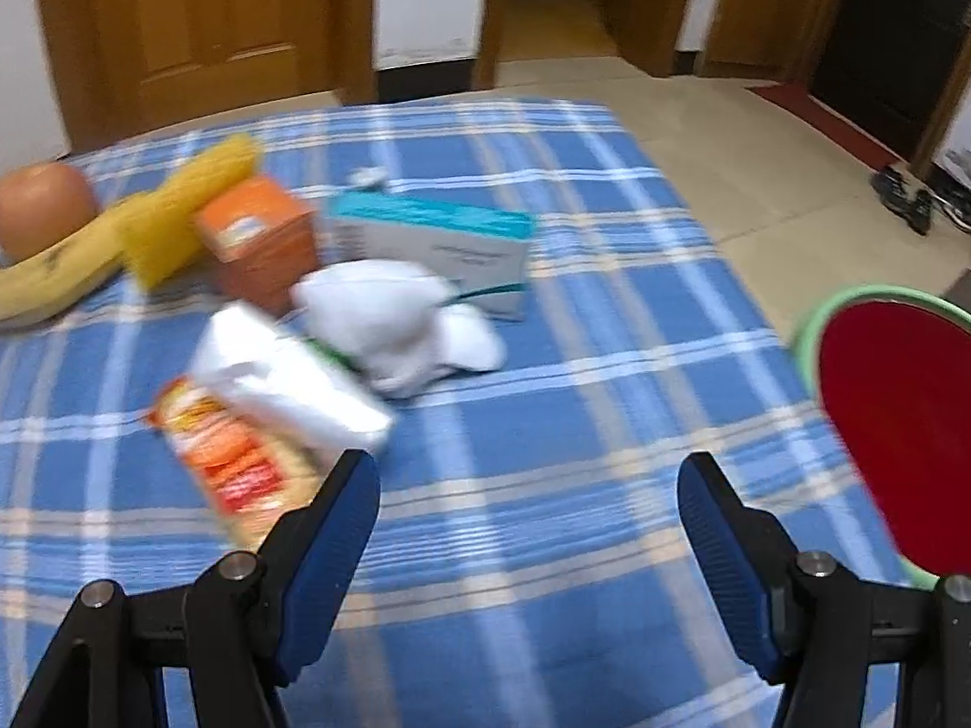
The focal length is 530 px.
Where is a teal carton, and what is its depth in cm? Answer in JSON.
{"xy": [476, 246], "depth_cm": 21.7}
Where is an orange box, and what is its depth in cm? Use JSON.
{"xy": [260, 234], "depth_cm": 19.2}
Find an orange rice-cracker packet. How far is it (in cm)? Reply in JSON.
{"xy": [250, 476], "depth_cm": 15.5}
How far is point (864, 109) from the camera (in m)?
2.249
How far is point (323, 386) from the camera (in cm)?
16.3
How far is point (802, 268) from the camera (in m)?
1.290
